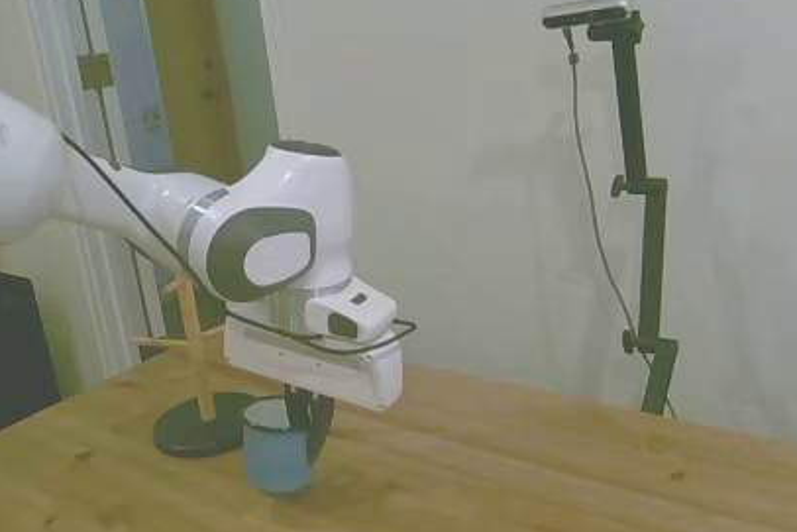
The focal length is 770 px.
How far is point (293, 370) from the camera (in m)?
0.793
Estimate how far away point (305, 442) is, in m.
0.826
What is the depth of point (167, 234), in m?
0.684
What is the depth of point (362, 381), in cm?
75.1
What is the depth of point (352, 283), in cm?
76.1
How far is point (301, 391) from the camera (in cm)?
80.6
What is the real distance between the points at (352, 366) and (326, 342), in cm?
3.6
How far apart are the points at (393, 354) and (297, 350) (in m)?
0.103
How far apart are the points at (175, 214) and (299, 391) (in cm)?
24.3
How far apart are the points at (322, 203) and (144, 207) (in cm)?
16.4
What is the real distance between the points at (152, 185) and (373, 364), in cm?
26.5
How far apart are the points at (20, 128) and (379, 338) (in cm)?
38.1
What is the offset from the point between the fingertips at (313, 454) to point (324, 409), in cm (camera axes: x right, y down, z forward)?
1.4, -5.8, -3.8
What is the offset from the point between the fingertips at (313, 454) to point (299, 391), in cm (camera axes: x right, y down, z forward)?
-1.3, -7.5, -3.4
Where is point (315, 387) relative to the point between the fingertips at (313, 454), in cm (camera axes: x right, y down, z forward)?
0.4, -8.4, -5.6
